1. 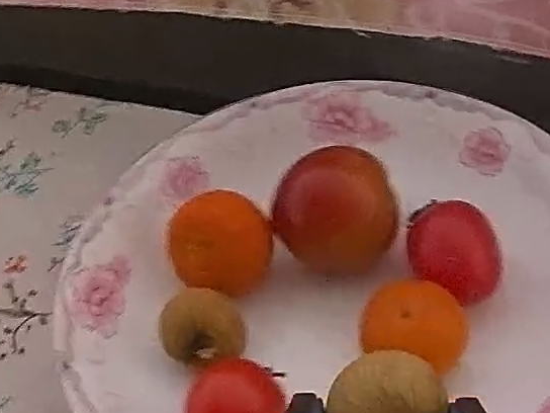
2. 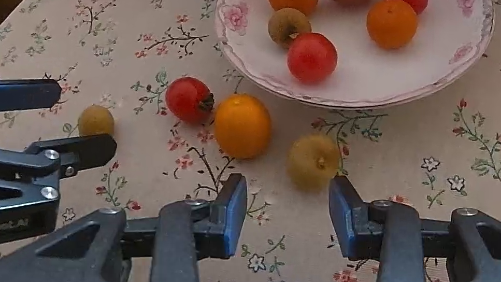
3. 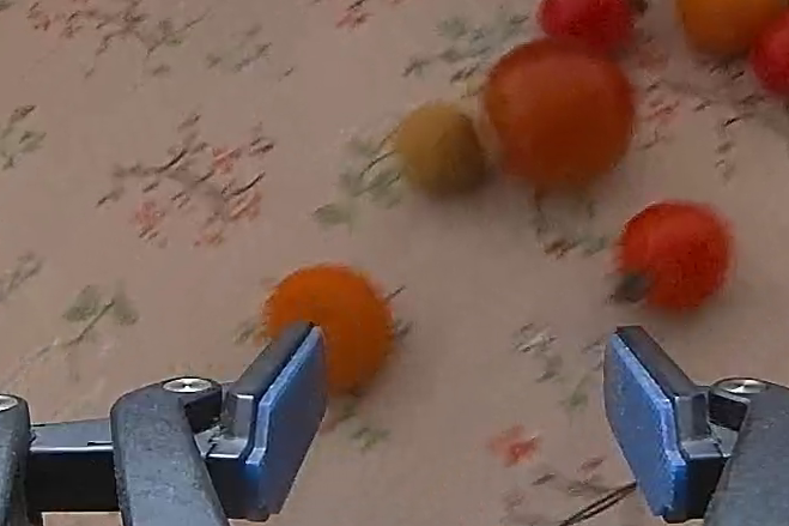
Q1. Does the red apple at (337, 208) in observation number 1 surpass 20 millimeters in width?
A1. Yes

